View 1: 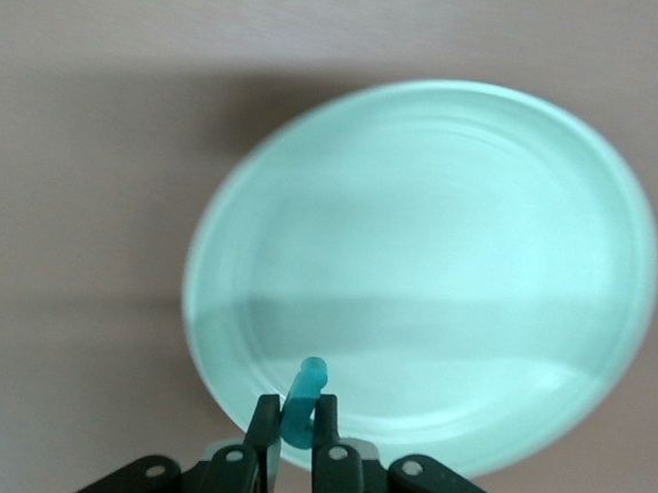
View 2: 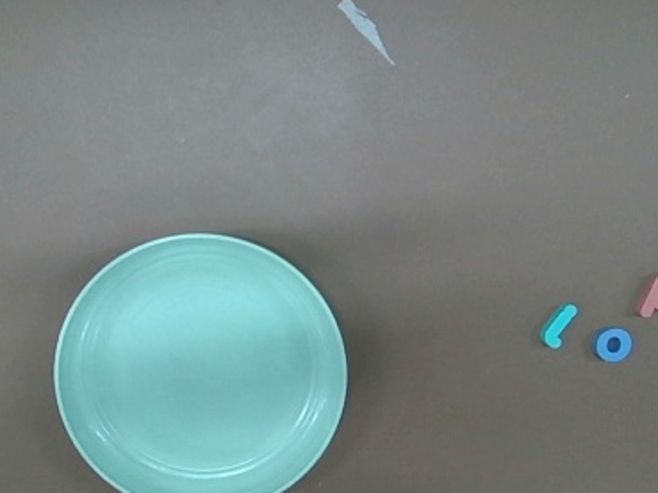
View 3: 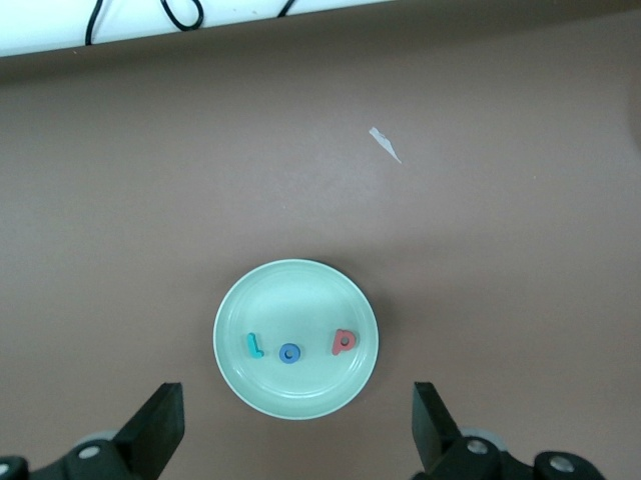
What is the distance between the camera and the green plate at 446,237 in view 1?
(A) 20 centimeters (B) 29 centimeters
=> (A)
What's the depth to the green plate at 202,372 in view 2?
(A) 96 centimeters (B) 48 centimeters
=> (B)
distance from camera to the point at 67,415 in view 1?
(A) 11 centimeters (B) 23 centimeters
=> (B)
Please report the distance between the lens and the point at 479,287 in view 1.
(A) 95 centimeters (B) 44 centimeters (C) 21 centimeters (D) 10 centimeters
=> (C)
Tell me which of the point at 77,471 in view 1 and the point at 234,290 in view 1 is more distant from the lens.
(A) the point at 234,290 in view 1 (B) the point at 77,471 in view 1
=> (B)
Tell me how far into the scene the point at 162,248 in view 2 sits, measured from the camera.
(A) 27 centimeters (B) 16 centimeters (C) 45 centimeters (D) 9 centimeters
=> (C)
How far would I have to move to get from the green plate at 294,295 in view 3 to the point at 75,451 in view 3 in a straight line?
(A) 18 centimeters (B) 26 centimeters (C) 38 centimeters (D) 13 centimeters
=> (C)
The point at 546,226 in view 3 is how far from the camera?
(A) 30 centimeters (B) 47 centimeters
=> (B)
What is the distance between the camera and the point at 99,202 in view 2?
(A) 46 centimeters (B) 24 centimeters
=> (A)
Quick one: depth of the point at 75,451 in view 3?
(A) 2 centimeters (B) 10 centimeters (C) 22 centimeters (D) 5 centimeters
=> (B)
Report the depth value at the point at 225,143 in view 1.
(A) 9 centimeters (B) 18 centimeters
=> (B)
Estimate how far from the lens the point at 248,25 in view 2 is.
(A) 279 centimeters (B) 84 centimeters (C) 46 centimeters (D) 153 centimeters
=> (C)
